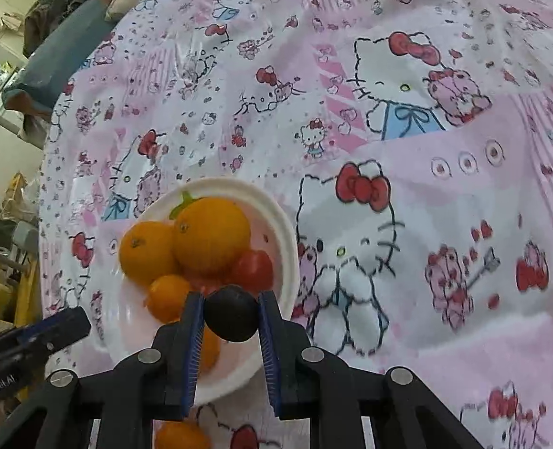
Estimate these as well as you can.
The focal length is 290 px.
<question>Distance from pixel (232, 230) to pixel (393, 362) in centimeters? Format: JSON</question>
<answer>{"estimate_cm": 14.3}</answer>
<question>Distance from pixel (121, 395) to pixel (158, 39) in centimeters? Format: JSON</question>
<answer>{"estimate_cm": 57.2}</answer>
<question>Distance from pixel (355, 122) to pixel (287, 304) in centimeters? Format: JSON</question>
<answer>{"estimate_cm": 15.1}</answer>
<question>Give the range difference of pixel (393, 362) relative to pixel (121, 395). (in centimeters) Format: JSON</question>
<answer>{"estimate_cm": 10.1}</answer>
<question>Find which of pixel (355, 122) and pixel (158, 39) lies farther from the camera. Format: JSON</question>
<answer>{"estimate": "pixel (158, 39)"}</answer>
<question>how far past pixel (232, 230) is pixel (18, 318), depth-wise
(in centimeters) Format: JSON</question>
<answer>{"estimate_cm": 79.7}</answer>
<question>What distance is pixel (287, 304) from the camera at in centimeters? Format: JSON</question>
<answer>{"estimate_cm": 18.0}</answer>
